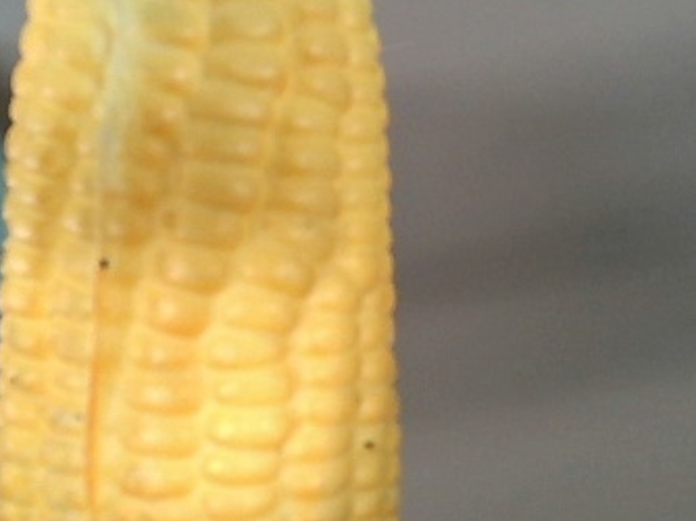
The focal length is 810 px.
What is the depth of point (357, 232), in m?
0.088
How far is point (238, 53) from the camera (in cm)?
8.4
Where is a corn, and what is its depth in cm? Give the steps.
Position in the image: (199, 434)
Edge pixels: (1, 301), (392, 301)
Apparent size = 392 - 1 = 391 px
Physical size: about 4.4 cm
Depth = focal length * physical size / apparent size = 810 * 4.4 / 391 = 9.1 cm
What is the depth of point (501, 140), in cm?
38.8
